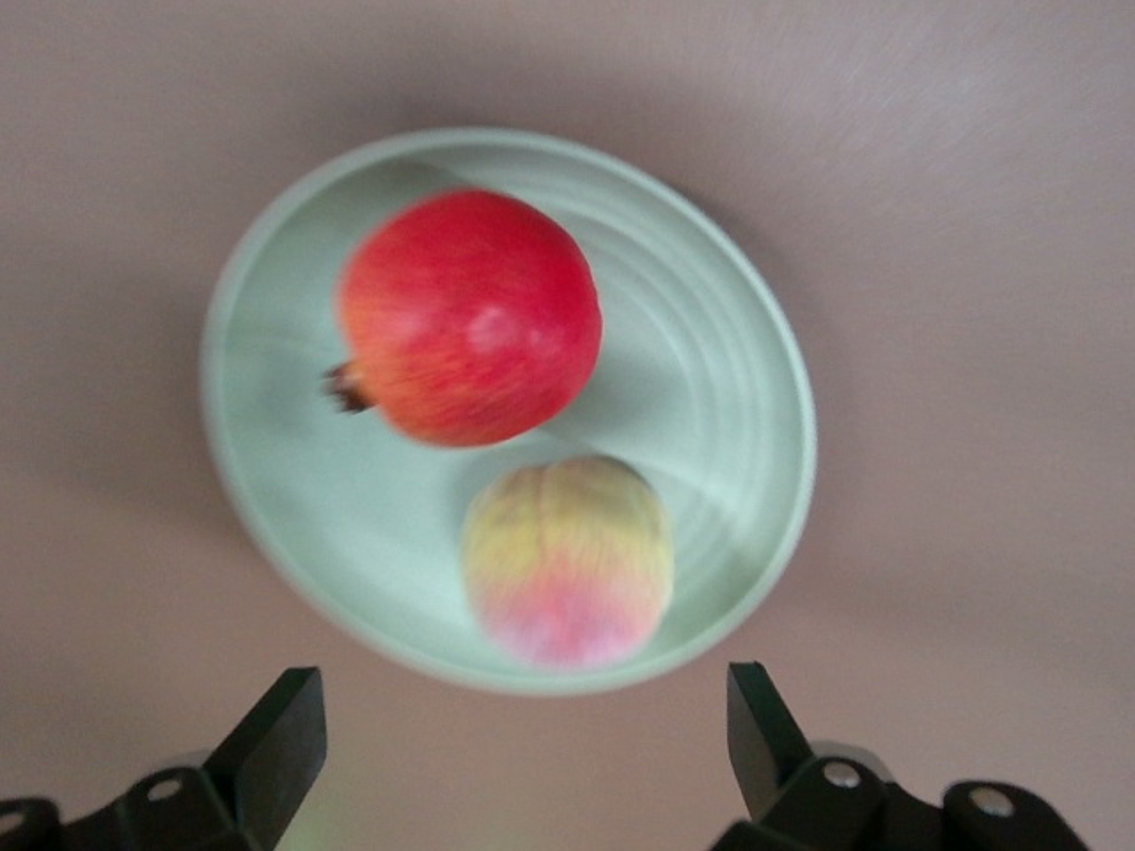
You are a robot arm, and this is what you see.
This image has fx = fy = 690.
Operator: Taking the plate at pixel (696, 398) as reference, does the fruit at pixel (470, 320) lie to the right or left of it in the picture?
Robot: left
Operator: In the robot's view, is the fruit at pixel (470, 320) wider than 1.9 inches? Yes or no?
Robot: yes
